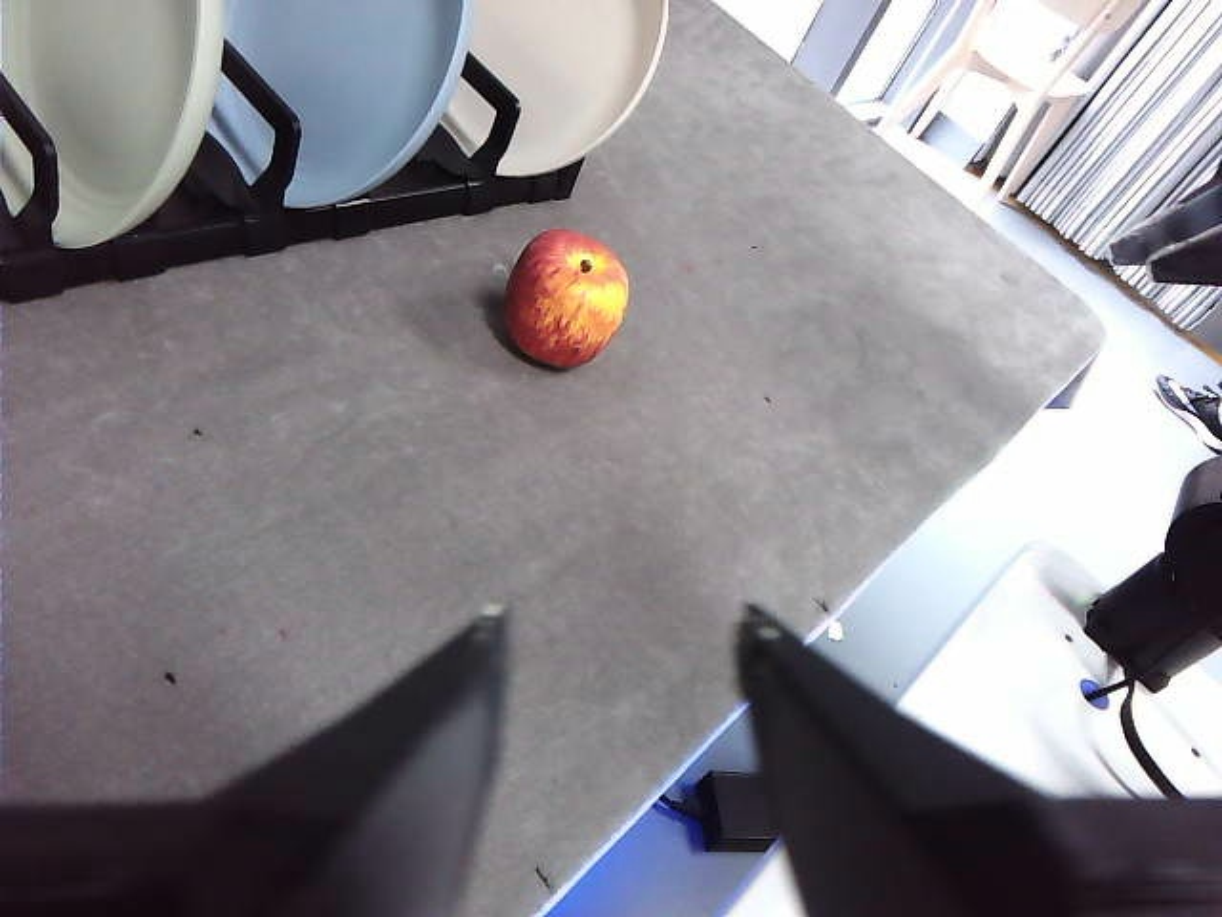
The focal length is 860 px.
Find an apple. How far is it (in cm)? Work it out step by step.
Location: (564, 295)
Edge pixels: (544, 366), (587, 235)
Size in pixels = sqrt((587 - 544)**2 + (366 - 235)**2) = 138 px
Actual size ~ 7.9 cm
Depth = focal length * actual size / size in pixels = 860 * 7.9 / 138 = 49.2 cm
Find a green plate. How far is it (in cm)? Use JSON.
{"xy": [98, 107], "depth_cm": 41.7}
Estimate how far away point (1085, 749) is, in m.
0.483
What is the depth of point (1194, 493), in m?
0.480
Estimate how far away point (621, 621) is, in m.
0.420
